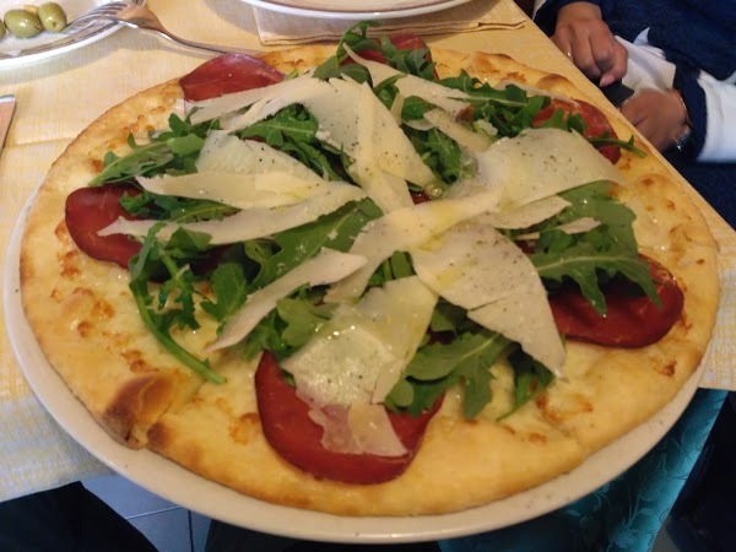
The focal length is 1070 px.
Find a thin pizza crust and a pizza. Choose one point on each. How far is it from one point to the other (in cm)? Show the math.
Thin pizza crust: at (453, 444), depth ≈ 44.2 cm
Pizza: at (368, 275), depth ≈ 47.3 cm
Difference across the image ≈ 7.8 cm
Depth difference = 47.3 − 44.2 = 3.1 cm
Distance = √(difference across the image² + depth difference²) = √(7.8² + 3.1²) = 8.4 cm
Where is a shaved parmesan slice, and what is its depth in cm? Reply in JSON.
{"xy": [248, 218], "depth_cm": 49.4}
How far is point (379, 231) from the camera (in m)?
0.49
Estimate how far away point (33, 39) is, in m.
0.71
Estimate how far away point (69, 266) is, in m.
0.51
